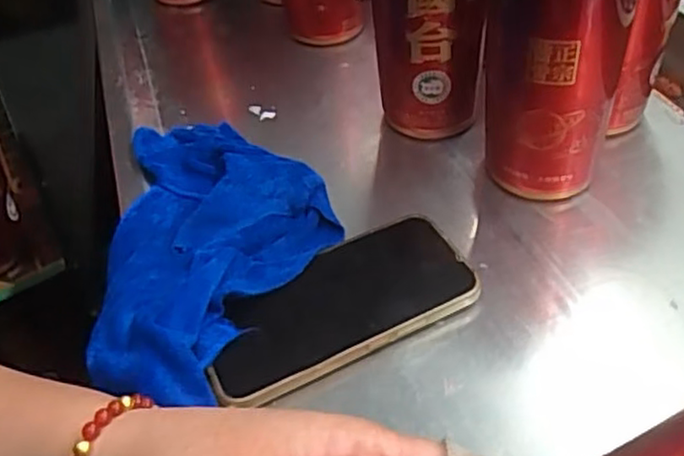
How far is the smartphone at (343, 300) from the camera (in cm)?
38.4
